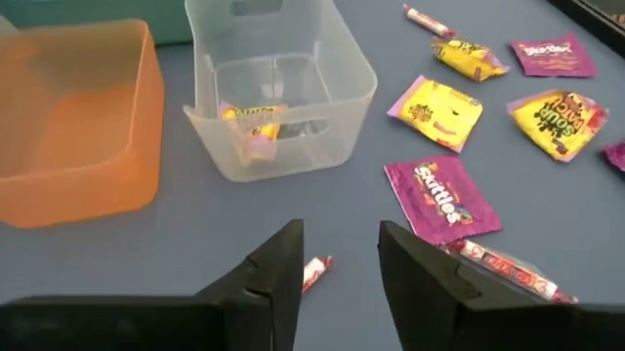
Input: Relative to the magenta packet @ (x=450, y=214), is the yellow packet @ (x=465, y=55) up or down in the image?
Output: up
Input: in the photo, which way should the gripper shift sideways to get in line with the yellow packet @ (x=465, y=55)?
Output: right
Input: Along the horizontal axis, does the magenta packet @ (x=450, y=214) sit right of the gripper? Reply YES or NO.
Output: YES
